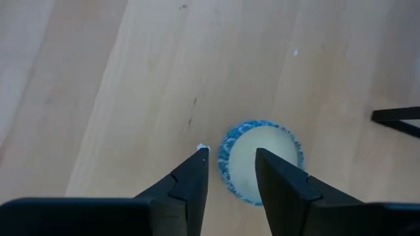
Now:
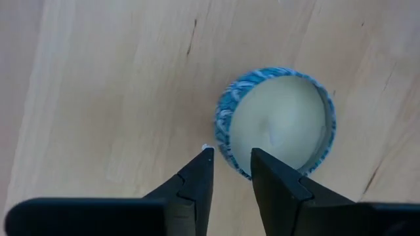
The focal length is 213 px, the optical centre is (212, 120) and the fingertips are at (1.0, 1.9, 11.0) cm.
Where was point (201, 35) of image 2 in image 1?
[199, 107]
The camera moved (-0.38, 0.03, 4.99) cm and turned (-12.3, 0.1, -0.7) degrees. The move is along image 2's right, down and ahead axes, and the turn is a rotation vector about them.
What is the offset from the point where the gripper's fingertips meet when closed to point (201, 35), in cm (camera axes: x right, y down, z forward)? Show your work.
Match in image 1: (199, 107)
Lens distortion: small
Without the rotation = (199, 107) rotated by (12.3, -0.1, 0.7) degrees = (199, 60)
Shift in y = 60 - 35 = 25 px
Pixels from centre = 60 - 120 = -60 px
Depth = (focal length · move down - pixels from centre · move ahead) / shift = (213 · 0.03 - (-60) · 4.99) / 25 = (6.39 - (-299.4)) / 25 = 305.79 / 25 = 12.2 cm
Right of the camera = (x - centre x) · depth / focal length = (201 - 212) · 12.2 / 213 = -0.6 cm
Down from the camera = (y - centre y) · depth / focal length = (35 - 120) · 12.2 / 213 = -4.9 cm
Offset = (right, down, depth) - fingertips = (-0.6, -4.9, 12.2) - (1.0, 1.9, 11.0) = (-1.6, -6.8, 1.2) cm
Would closing now pinch that exact spot? no
